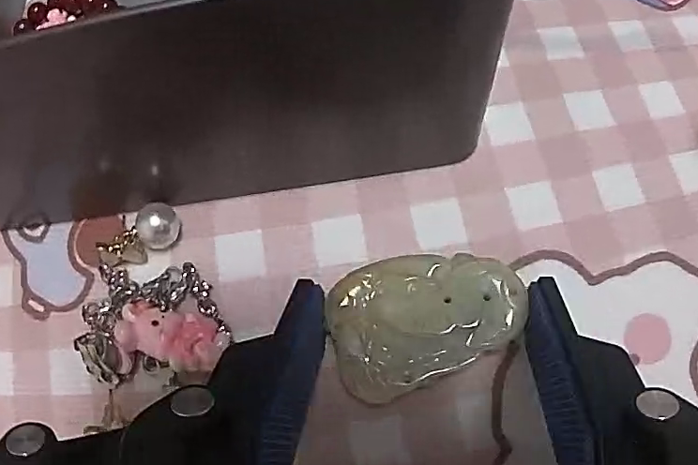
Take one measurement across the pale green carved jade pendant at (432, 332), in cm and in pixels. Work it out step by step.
Physical size ≈ 2.9 cm
Edges: (398, 257), (451, 374)
Size in pixels = √((451 - 398)² + (374 - 257)²) = 128 px
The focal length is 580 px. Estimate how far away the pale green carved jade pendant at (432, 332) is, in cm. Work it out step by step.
Distance = focal length × physical size / size in pixels = 580 × 2.9 / 128 = 13.1 cm
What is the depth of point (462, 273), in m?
0.129
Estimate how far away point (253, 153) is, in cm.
12.5
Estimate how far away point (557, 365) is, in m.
0.094
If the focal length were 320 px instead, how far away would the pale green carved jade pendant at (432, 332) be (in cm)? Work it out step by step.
Distance = focal length × physical size / size in pixels = 320 × 2.9 / 128 = 7.2 cm
